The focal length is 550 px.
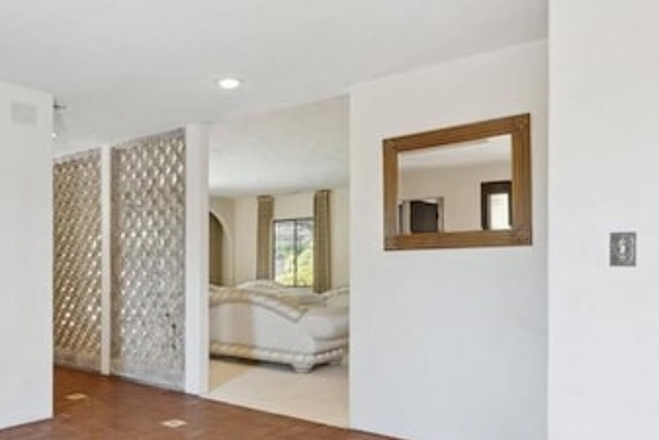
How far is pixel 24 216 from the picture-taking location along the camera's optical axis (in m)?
3.36

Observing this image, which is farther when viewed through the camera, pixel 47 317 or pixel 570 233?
pixel 47 317

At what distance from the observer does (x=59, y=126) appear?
440cm

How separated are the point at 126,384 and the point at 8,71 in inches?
111

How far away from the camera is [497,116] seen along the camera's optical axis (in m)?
3.21

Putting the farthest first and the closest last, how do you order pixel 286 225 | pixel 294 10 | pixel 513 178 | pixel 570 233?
1. pixel 286 225
2. pixel 513 178
3. pixel 294 10
4. pixel 570 233

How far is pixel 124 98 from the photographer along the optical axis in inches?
148

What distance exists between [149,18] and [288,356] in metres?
3.75

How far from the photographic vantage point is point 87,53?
2942 millimetres

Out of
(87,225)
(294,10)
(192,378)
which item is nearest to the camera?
(294,10)

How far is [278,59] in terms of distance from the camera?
3.20 m

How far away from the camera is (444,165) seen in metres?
3.35

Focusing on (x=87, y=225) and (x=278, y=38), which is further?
(x=87, y=225)

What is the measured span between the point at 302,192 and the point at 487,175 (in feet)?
22.0

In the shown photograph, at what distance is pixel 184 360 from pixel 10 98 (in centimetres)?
240

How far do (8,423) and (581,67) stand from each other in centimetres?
356

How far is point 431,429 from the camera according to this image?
325 centimetres

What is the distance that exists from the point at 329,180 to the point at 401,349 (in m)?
5.37

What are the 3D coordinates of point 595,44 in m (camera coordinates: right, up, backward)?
(0.80, 0.53, -1.93)

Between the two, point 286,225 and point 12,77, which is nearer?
point 12,77

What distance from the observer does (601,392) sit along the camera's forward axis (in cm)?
180

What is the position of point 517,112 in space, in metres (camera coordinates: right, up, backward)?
(0.96, 0.54, -3.16)

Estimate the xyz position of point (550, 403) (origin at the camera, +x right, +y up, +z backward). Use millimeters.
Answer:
(716, -619, -1879)
